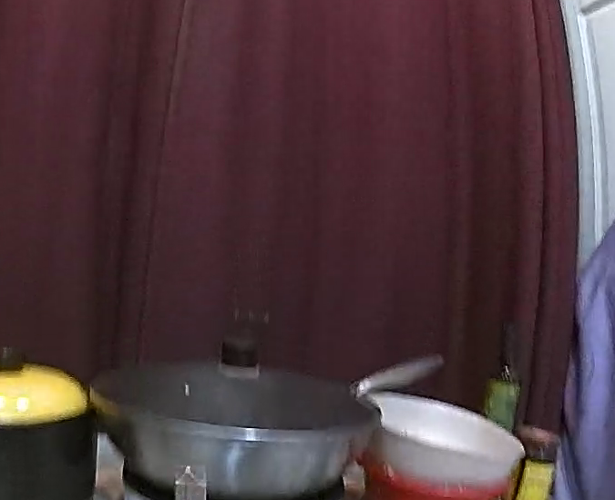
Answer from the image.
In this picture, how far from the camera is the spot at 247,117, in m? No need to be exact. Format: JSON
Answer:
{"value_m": 0.96}
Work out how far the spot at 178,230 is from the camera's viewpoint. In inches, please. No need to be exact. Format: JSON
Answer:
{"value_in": 36}
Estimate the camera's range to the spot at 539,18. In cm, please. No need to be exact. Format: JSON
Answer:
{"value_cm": 101}
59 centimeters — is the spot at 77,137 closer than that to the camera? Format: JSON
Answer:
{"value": false}
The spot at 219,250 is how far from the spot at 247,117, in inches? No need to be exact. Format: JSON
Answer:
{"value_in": 9}
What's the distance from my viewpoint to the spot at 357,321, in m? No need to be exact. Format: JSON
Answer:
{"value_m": 1.03}
